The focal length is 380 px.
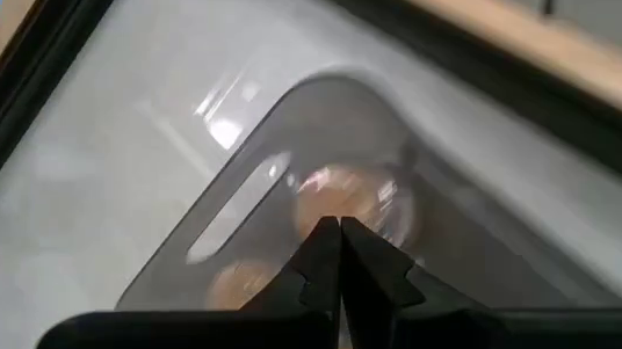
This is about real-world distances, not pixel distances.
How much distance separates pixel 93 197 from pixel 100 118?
67 mm

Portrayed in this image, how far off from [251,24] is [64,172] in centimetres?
20.6

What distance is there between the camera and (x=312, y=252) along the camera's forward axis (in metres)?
0.081

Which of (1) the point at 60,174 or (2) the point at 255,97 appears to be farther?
(1) the point at 60,174

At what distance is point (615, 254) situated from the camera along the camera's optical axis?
0.491 ft

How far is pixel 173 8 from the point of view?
0.959 ft

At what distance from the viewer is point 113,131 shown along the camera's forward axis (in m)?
0.298

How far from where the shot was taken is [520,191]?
0.167 meters

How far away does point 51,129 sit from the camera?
337 millimetres

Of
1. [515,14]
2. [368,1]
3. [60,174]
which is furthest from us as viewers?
[60,174]

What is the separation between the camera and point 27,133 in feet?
1.157

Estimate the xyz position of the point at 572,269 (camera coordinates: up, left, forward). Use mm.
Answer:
(-39, -106, 154)

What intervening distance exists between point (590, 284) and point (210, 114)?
223 mm

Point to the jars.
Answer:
(347, 195)

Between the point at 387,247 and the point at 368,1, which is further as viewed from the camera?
the point at 368,1

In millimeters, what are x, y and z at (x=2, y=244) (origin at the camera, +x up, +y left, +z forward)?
(-63, 278, 333)

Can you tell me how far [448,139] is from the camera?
0.185 m

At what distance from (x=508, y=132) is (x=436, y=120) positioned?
33mm
